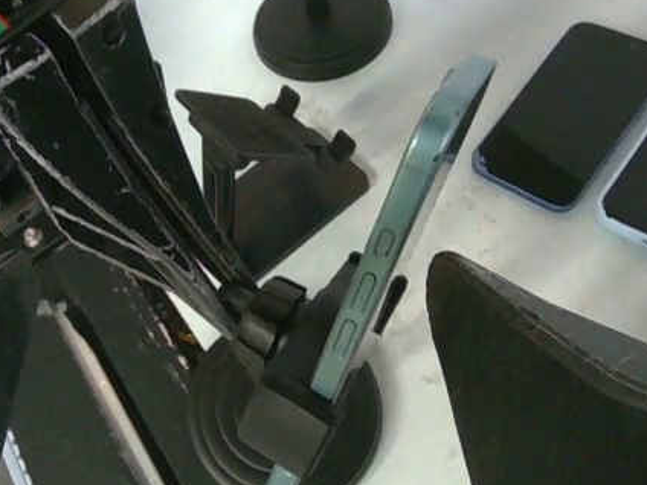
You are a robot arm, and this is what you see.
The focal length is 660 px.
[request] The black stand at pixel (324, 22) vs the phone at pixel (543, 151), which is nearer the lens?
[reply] the phone
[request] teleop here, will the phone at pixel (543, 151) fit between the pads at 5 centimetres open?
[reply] no
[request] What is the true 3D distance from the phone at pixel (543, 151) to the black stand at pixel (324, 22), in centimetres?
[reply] 19.6 centimetres
